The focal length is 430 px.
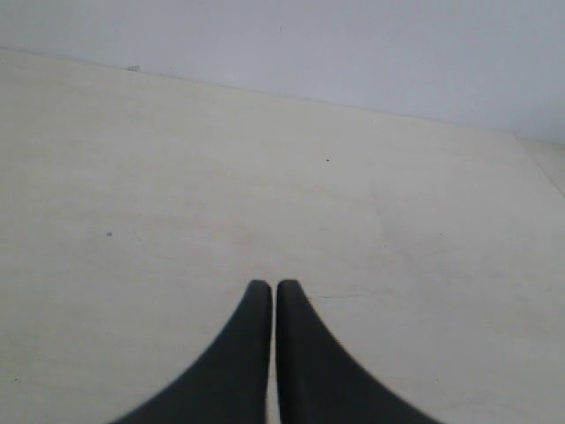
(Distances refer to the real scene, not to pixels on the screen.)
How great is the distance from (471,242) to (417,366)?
178 millimetres

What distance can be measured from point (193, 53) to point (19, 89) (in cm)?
22.9

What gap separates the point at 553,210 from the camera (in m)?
0.520

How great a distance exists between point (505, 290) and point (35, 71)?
62.4cm

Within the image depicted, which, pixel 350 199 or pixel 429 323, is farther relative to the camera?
pixel 350 199

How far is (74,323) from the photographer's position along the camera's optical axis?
29.5 cm

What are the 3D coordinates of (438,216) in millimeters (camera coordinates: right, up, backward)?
(169, -24, -470)

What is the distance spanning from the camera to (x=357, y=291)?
14.23 inches

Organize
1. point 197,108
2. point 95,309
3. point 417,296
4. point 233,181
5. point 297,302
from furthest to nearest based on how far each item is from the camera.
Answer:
1. point 197,108
2. point 233,181
3. point 417,296
4. point 95,309
5. point 297,302

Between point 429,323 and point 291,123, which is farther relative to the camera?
point 291,123

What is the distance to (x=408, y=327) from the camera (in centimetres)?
34.0

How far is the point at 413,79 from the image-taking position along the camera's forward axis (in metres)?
0.639

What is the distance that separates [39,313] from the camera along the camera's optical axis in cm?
29.7

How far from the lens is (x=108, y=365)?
27.5cm

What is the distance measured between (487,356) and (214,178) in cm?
29.4

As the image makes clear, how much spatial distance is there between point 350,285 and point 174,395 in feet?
1.021

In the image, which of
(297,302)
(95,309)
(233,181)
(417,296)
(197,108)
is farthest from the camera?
(197,108)

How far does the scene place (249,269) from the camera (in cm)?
36.0

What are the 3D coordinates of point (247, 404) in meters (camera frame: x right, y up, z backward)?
(-0.005, -0.030, -0.063)

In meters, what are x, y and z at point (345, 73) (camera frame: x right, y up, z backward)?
(0.094, 0.177, -0.639)

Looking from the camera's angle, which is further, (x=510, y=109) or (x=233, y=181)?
(x=510, y=109)

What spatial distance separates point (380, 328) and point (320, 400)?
0.946 feet

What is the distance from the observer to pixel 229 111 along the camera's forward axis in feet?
1.957
